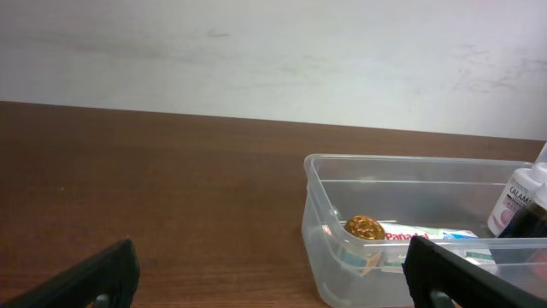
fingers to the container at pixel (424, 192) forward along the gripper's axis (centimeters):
23
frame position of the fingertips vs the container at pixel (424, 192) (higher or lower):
lower
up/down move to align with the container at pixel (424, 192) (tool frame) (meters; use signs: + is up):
-0.13
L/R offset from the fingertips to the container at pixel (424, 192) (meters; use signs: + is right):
0.20
